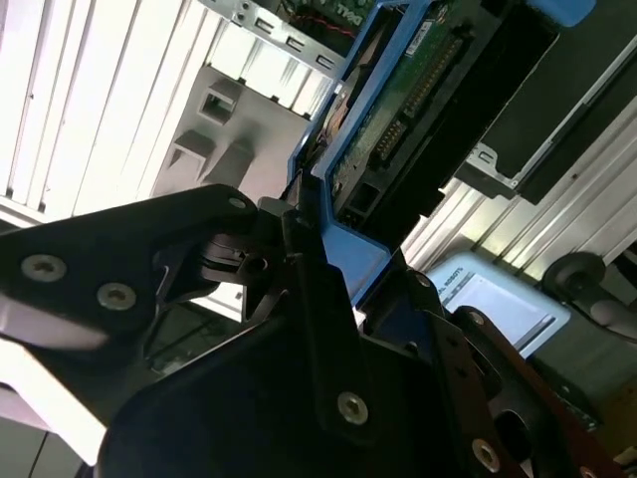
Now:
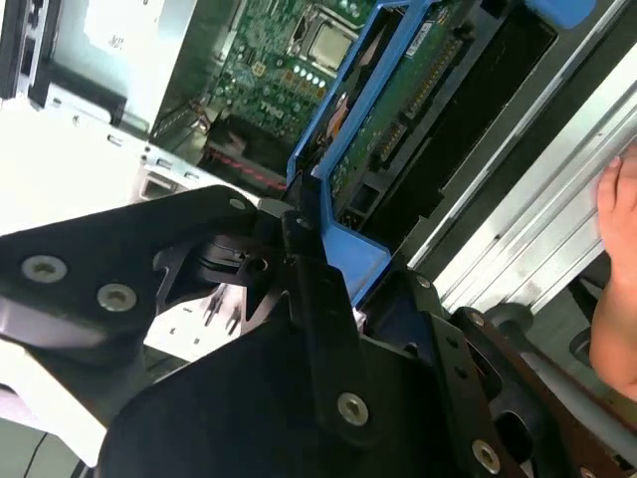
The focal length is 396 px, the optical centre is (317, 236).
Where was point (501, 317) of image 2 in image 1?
[568, 269]
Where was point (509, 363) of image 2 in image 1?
on the gripper
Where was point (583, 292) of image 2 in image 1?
[629, 265]
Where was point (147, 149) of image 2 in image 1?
[245, 6]
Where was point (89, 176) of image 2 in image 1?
[135, 97]
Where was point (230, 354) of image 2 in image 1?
on the gripper
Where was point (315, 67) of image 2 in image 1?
out of view
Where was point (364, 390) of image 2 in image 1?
on the gripper
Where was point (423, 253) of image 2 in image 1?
[546, 149]
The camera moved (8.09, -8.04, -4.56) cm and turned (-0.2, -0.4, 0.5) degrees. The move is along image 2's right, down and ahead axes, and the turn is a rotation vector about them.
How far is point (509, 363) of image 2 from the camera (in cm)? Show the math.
In image 1: it moves with the camera, so can't triangulate
Depth: about 10.8 cm
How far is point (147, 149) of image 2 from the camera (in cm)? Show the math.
In image 1: (245, 6)
Lens distortion: small
Without the rotation = (245, 6) rotated by (0.2, 0.4, -0.5) degrees = (246, 5)
Disparity in y = 5 - 149 = -144 px
Pixels from centre = 5 - 236 = -231 px
Depth = (focal length * move down - pixels from centre * move ahead) / disparity = (396 * (-8.04) - (-231) * (-4.56)) / (-144) = (-3183.84 - 1053.36) / (-144) = -4237.2 / (-144) = 29.4 cm
